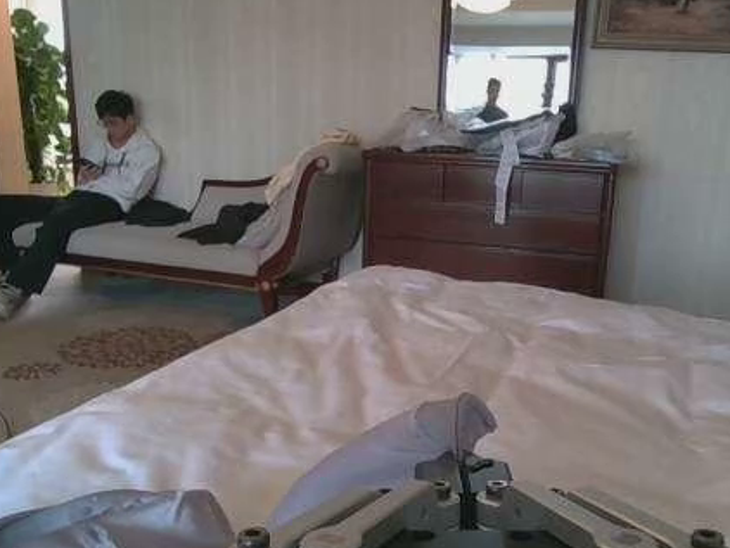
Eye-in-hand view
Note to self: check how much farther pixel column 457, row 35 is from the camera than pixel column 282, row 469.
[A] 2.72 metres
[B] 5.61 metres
[A] 2.72 metres
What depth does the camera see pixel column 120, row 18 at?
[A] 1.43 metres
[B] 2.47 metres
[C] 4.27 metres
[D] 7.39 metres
[C] 4.27 metres
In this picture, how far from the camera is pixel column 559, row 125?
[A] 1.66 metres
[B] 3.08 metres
[B] 3.08 metres
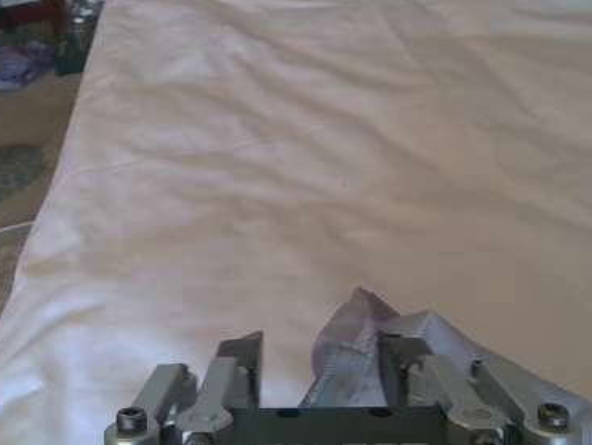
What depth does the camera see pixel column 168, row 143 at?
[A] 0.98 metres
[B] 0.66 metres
[B] 0.66 metres
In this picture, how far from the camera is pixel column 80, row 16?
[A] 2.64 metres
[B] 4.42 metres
[A] 2.64 metres
